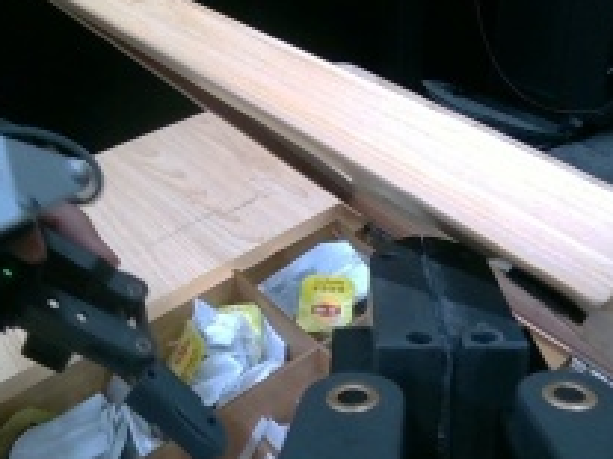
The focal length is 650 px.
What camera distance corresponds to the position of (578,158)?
5.384ft

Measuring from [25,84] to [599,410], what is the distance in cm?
109.4

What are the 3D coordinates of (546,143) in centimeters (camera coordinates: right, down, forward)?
(63.8, -22.8, 166.0)

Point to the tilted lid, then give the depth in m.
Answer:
(365, 140), 0.088 m

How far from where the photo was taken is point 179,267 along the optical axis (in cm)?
46.0

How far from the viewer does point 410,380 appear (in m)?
0.076

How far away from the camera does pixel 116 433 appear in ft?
0.927

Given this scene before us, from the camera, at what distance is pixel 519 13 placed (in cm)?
158.8

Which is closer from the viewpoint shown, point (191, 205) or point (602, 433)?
point (602, 433)

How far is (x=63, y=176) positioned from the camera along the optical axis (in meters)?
0.197

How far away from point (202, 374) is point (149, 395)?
0.264ft

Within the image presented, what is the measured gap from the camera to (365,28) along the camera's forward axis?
5.026 feet

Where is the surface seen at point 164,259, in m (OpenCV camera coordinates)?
(-0.099, 0.021, 0.469)

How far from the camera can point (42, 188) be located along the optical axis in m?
0.193

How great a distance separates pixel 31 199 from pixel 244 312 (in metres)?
0.154

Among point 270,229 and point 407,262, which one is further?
point 270,229

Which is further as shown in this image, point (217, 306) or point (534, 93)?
point (534, 93)

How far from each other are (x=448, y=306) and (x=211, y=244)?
15.93 inches
